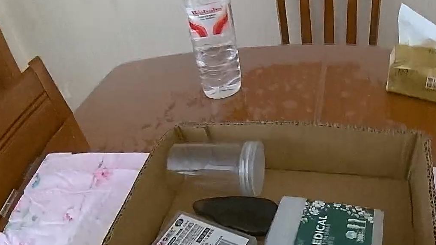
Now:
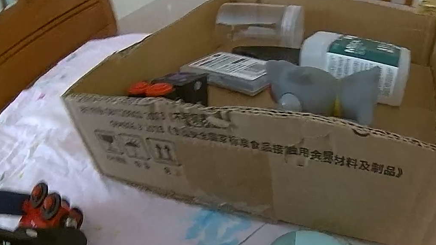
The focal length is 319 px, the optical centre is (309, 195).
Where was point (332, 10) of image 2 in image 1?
[295, 137]
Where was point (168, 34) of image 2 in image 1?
[123, 223]
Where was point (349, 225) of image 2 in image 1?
out of view
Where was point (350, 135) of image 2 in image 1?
out of view
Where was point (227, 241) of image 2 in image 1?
out of view
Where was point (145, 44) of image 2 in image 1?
out of view
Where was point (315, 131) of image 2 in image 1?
out of view
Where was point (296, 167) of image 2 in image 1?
out of view
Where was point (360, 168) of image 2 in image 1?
out of view
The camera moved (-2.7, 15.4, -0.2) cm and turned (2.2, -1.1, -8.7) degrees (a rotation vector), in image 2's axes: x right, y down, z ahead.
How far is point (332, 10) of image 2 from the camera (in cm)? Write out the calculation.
In image 1: (295, 137)
Lens distortion: too large to triangulate
Estimated depth ≈ 29.8 cm
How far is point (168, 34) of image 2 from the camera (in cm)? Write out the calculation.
In image 1: (123, 223)
Lens distortion: too large to triangulate
Estimated depth ≈ 23.9 cm
